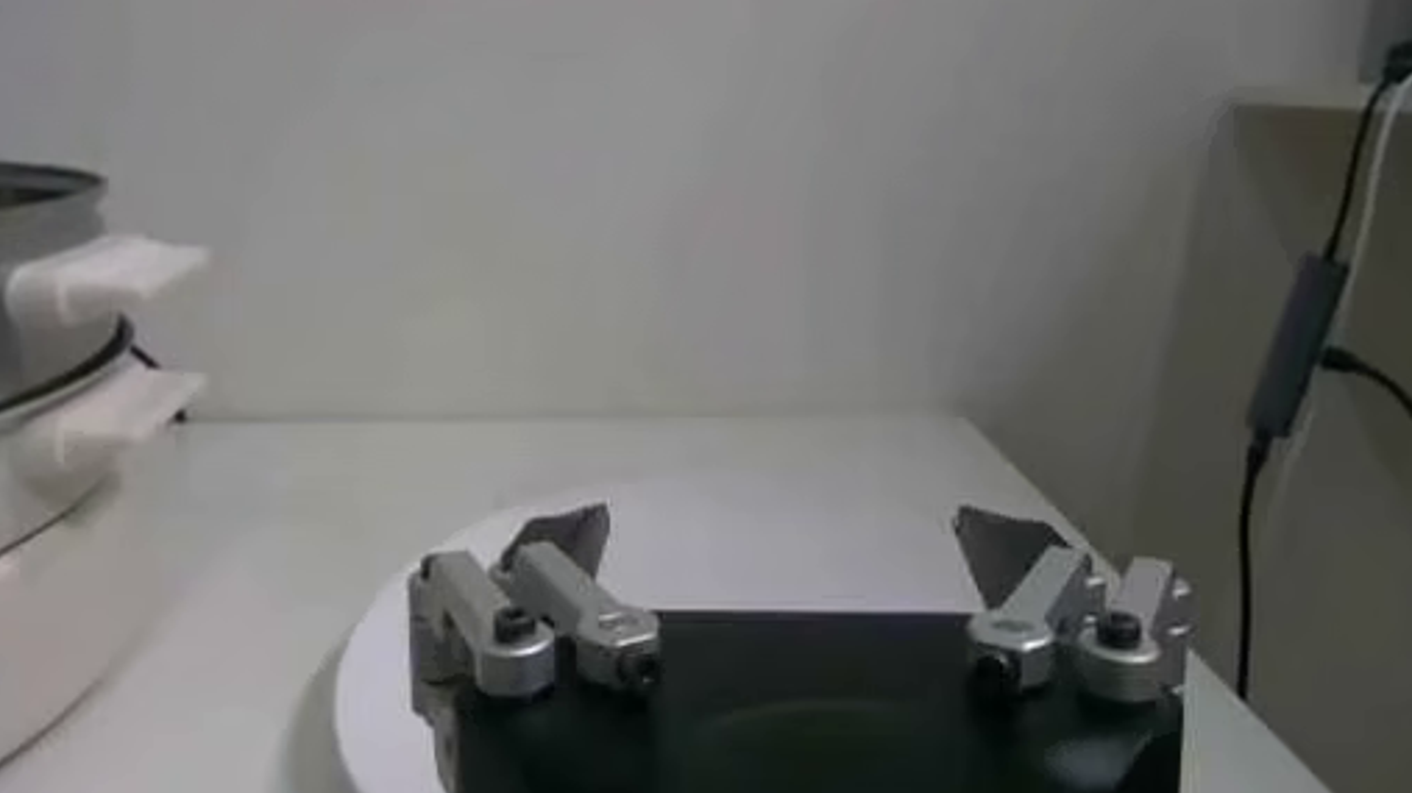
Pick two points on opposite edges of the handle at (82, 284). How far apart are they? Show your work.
True size ≈ 7.6 cm
Edges: (8, 309), (193, 248)
Size in the image = sqrt((193 - 8)^2 + (309 - 248)^2) = 195 px
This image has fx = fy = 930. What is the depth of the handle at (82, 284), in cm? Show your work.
Depth = focal length * true size / size in the image = 930 * 7.6 / 195 = 36.2 cm
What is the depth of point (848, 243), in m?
0.711
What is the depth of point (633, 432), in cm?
69.0
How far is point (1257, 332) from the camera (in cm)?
77.1
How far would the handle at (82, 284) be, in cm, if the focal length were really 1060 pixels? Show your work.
Depth = focal length * true size / size in the image = 1060 * 7.6 / 195 = 41.3 cm
